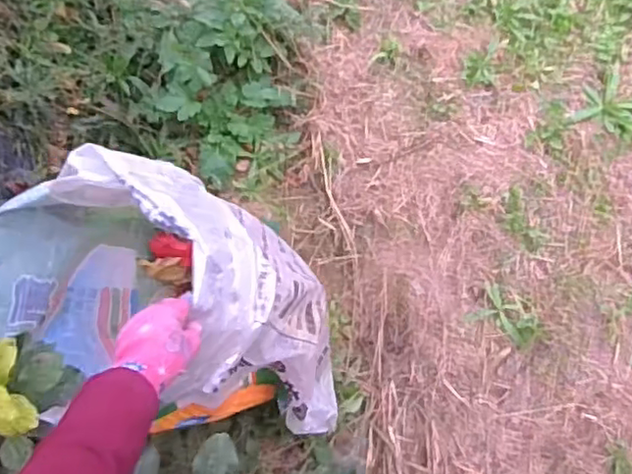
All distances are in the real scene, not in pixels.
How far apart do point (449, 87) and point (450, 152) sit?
0.593 feet

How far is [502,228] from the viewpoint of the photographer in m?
1.46

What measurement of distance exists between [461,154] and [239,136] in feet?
1.72

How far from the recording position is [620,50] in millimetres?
1641

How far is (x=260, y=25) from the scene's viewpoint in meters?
1.46

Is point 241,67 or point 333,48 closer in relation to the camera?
point 241,67

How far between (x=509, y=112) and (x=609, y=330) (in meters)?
0.55

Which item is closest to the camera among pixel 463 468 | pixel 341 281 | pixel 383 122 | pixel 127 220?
pixel 127 220

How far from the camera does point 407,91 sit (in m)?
1.60

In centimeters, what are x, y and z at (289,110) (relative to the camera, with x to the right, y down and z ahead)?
(-6.5, -30.3, 152.6)

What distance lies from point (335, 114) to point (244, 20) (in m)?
0.31

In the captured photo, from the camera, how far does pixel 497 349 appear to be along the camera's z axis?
4.463 feet

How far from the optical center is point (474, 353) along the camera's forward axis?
136.1 centimetres

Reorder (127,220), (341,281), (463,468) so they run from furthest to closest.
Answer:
(341,281)
(463,468)
(127,220)

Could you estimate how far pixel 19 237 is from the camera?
31.48 inches

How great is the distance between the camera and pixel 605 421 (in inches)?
50.65

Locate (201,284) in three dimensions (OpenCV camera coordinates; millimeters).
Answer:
(-118, 49, 653)

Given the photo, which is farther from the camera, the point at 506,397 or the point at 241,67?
the point at 241,67

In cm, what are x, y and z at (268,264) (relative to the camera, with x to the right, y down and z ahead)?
(-6.2, 3.6, 82.8)

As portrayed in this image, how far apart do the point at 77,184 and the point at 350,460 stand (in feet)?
2.56

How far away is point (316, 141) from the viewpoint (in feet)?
4.84

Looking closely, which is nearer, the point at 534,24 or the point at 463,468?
the point at 463,468

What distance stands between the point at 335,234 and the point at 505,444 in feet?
1.81
